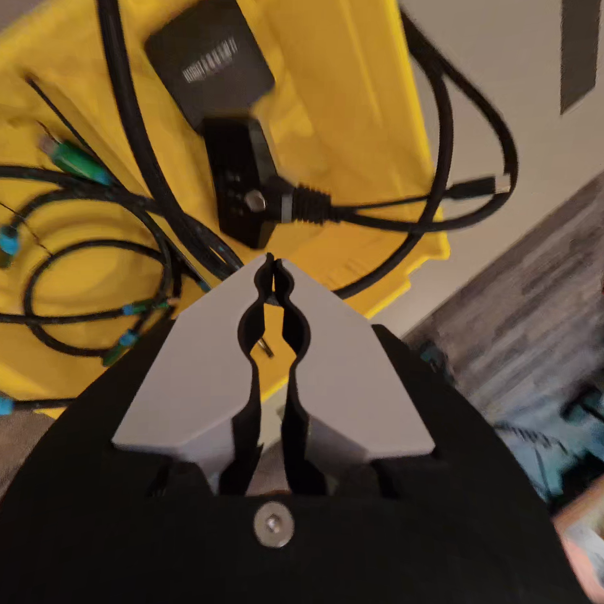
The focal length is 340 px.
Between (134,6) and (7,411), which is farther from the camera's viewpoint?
(7,411)

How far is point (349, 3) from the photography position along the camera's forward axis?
16.0 centimetres

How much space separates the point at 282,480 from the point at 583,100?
1.80 m

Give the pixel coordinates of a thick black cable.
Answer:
(314, 207)

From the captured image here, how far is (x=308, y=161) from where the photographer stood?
27.4cm

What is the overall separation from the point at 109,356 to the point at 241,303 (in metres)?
0.19

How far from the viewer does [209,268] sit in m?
0.14

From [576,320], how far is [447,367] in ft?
3.56

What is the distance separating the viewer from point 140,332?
9.69 inches

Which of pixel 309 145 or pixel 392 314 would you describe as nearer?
pixel 309 145

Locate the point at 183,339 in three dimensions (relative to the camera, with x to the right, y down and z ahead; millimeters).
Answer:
(-32, 10, 87)

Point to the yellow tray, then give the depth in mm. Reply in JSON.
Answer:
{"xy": [348, 20], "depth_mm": 167}

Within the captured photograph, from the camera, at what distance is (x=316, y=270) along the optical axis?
0.936 feet

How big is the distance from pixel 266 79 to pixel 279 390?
300mm

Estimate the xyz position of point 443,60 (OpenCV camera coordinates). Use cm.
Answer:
(7.8, -13.6, 19.4)

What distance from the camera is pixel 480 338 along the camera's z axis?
191.7 cm

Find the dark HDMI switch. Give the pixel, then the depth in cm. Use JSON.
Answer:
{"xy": [242, 186], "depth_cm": 20.4}

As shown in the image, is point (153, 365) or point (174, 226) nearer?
point (153, 365)

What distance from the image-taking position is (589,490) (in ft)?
3.74

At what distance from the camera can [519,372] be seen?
2.33 metres
